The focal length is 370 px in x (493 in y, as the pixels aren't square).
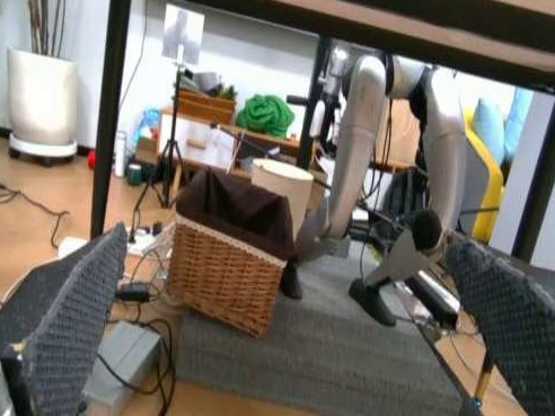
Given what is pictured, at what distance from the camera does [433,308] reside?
1424 millimetres

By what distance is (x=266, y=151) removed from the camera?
2.15m

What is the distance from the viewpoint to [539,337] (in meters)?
0.09

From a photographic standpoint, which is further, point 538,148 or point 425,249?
point 538,148

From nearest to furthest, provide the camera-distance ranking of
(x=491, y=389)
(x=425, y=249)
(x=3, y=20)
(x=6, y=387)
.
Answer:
(x=6, y=387) < (x=425, y=249) < (x=491, y=389) < (x=3, y=20)

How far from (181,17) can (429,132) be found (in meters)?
1.42

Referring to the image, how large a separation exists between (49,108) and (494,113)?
8.873 ft

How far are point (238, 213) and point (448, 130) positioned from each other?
27.03 inches

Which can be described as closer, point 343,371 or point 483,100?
point 343,371

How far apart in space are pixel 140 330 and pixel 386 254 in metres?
0.80

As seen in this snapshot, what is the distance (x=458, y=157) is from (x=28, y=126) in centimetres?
221.6

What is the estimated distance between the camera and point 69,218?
1.60 m

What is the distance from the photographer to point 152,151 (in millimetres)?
2289

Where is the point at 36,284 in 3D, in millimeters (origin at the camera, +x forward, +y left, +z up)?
(82, 58, -14)

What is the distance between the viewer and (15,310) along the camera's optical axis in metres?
0.07

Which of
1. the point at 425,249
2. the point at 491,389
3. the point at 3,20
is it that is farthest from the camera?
the point at 3,20

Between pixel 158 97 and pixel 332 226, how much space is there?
1.84 meters

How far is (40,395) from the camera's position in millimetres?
69

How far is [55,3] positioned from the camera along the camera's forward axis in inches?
89.90

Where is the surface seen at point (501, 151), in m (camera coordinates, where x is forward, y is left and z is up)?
(2.357, -1.365, 0.256)

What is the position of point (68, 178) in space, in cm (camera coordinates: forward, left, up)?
(204.6, 123.0, 13.2)

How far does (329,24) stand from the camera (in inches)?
36.56
